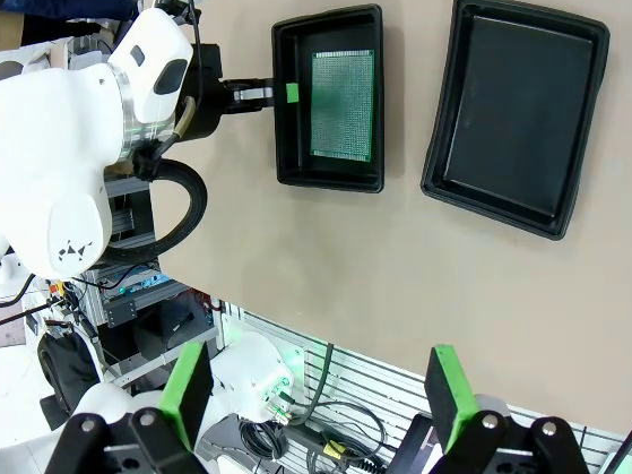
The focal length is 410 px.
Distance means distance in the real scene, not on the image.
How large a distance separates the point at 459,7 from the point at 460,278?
0.263 m

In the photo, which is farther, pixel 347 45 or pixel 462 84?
pixel 347 45

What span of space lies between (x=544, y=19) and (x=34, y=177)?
0.414m

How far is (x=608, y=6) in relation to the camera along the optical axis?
9.44 inches

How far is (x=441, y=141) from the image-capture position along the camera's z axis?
0.351m

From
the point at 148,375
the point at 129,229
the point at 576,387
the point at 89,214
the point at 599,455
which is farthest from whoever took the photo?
the point at 148,375

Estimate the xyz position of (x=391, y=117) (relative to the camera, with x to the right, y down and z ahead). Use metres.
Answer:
(0.078, -0.123, 0.400)

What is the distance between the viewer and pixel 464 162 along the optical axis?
365 mm

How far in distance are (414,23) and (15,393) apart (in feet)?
10.222

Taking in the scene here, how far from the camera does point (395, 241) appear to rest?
43.5 centimetres

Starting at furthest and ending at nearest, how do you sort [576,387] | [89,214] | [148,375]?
[148,375] → [576,387] → [89,214]

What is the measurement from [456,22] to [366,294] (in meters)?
0.313

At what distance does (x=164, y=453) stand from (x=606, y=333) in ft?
1.282

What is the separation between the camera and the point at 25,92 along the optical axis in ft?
0.696

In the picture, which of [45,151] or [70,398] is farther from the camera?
[70,398]

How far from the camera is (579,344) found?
1.084ft

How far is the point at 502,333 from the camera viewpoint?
1.249 feet

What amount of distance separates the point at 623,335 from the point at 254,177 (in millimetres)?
478

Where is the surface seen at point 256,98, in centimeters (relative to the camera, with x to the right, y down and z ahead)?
(-5.7, -13.1, 36.7)

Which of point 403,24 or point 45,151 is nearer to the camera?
point 45,151

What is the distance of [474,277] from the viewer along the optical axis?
38.8 cm

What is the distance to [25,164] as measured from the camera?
224 millimetres

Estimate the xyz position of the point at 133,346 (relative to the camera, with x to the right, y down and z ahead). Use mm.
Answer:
(-1242, 747, 2506)
